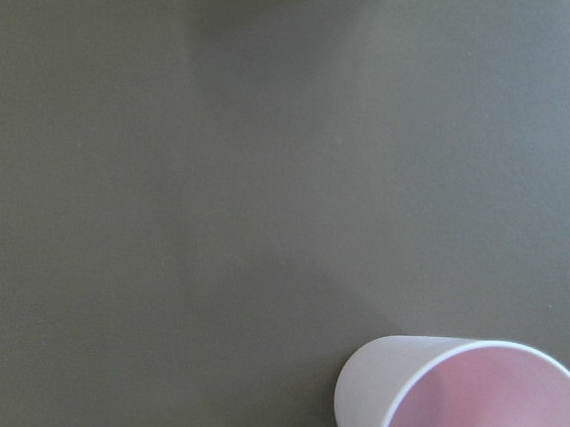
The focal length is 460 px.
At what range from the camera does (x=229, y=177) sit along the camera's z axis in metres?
0.211

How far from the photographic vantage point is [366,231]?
218 millimetres

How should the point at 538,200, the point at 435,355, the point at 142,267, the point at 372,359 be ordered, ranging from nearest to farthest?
the point at 435,355
the point at 372,359
the point at 142,267
the point at 538,200

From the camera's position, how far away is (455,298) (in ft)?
0.723

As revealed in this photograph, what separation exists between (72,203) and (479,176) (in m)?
0.192

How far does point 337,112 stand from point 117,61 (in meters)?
0.104

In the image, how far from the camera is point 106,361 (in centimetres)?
19.4

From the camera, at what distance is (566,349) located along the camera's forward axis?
226mm

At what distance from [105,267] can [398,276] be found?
132mm

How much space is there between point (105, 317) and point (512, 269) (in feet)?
0.631

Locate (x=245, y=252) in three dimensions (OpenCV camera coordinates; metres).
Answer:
(-0.018, 0.018, 0.208)

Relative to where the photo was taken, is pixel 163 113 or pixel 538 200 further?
pixel 538 200

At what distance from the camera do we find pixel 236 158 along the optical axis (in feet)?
0.698

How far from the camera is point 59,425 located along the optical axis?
0.188 m

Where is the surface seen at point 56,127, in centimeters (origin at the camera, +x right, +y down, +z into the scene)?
(-9.9, -3.8, 20.3)

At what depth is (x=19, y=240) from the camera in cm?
19.5

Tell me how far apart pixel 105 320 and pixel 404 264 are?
0.137 metres

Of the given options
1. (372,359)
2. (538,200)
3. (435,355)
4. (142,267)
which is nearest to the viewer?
(435,355)

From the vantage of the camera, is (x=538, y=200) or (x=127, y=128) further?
(x=538, y=200)

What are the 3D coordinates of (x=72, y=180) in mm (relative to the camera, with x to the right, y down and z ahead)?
(-92, -14, 201)

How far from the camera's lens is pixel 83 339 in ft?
0.636

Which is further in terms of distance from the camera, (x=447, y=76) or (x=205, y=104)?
(x=447, y=76)

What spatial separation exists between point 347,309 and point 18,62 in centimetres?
18.3
